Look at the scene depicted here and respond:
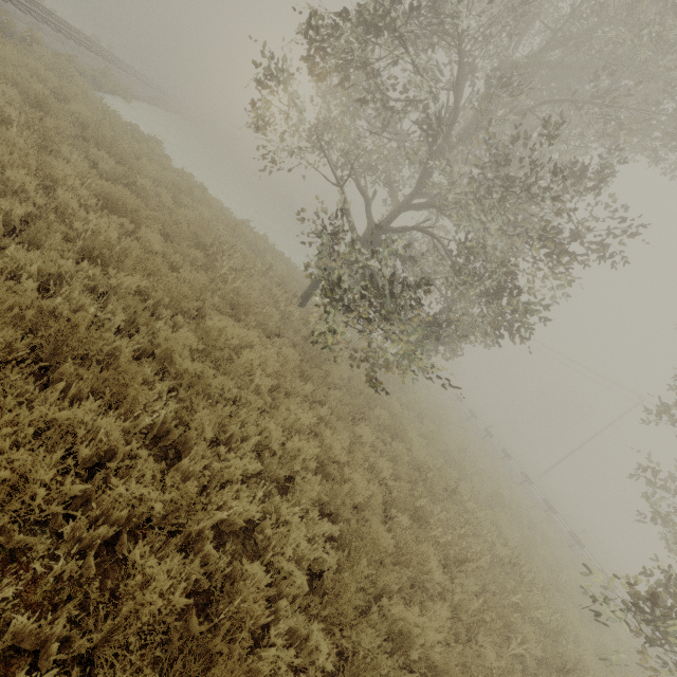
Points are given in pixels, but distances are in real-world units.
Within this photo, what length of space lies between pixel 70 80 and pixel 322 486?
1586 cm

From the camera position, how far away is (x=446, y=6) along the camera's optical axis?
355 inches

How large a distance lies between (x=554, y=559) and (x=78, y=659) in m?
15.1

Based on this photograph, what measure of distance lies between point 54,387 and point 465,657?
6449 mm

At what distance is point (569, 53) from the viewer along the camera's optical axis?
34.3ft

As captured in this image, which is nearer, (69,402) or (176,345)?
(69,402)

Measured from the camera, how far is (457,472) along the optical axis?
460 inches

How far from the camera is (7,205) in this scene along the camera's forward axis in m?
4.38

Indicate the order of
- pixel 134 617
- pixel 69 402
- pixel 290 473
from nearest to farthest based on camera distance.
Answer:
pixel 134 617, pixel 69 402, pixel 290 473

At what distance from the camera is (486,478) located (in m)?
14.6

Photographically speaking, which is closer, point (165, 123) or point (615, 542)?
point (165, 123)

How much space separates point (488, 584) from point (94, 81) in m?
24.7

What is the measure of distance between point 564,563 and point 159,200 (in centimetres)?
1924

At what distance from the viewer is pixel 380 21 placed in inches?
263

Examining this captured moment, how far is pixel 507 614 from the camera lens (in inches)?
238

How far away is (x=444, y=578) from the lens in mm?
5777

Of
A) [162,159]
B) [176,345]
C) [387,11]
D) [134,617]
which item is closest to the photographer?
[134,617]

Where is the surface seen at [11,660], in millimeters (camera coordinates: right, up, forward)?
(-1933, -1902, 1999)

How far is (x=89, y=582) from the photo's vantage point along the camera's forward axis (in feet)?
8.30

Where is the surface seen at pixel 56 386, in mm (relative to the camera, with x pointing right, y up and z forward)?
(-2658, -454, 3191)

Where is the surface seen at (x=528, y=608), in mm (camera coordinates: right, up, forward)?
(3920, -5580, 6988)

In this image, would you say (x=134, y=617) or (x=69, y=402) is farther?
(x=69, y=402)
